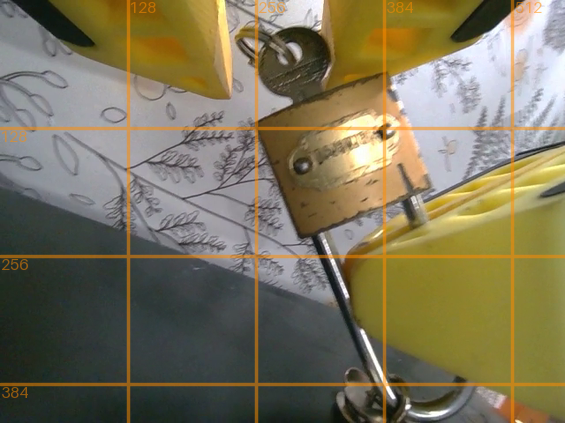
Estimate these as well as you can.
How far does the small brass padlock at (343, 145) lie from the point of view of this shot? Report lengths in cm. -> 6.7
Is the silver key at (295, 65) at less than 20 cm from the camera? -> Yes.
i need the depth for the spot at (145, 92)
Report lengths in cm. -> 10.1
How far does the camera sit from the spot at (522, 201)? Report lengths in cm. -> 5.5
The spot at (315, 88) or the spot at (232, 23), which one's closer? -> spot at (315, 88)
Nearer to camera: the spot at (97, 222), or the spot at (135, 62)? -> spot at (135, 62)
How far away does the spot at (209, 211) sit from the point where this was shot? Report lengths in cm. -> 12.3
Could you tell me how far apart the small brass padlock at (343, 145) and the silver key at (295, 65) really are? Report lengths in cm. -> 2.2
